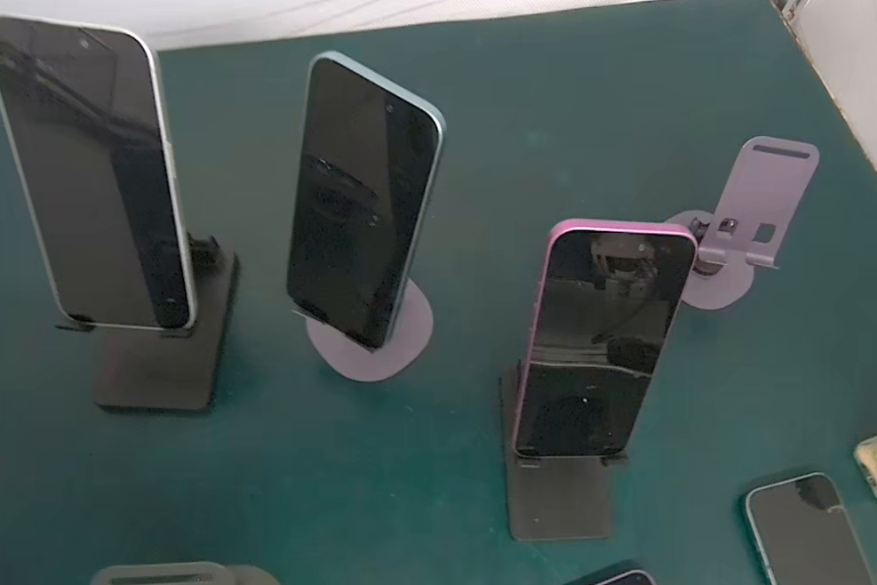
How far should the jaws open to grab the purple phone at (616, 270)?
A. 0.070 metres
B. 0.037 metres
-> A.
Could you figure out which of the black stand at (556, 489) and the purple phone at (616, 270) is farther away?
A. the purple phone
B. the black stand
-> B.
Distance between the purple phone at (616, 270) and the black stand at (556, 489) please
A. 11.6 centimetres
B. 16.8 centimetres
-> B.
